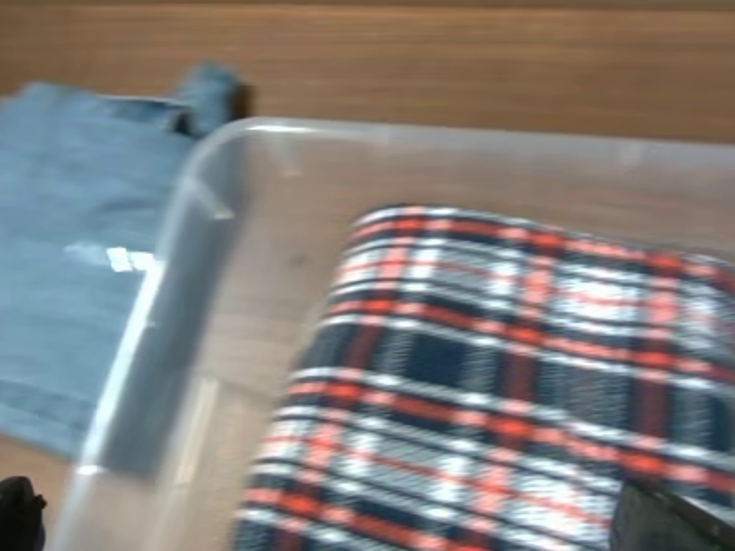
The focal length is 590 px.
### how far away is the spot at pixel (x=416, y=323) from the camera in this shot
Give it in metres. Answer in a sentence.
Looking through the camera, the spot at pixel (x=416, y=323) is about 0.208 metres away.

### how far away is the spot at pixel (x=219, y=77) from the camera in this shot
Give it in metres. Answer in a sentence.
Looking through the camera, the spot at pixel (x=219, y=77) is about 0.405 metres away.

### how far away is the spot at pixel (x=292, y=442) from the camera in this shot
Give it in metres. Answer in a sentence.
Looking through the camera, the spot at pixel (x=292, y=442) is about 0.192 metres away.

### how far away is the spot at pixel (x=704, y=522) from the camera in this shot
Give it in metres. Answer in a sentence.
Looking through the camera, the spot at pixel (x=704, y=522) is about 0.077 metres away.

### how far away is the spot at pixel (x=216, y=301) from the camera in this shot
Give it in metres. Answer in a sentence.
Looking through the camera, the spot at pixel (x=216, y=301) is about 0.254 metres away.

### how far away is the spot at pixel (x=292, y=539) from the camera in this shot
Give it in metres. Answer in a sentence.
Looking through the camera, the spot at pixel (x=292, y=539) is about 0.178 metres away.

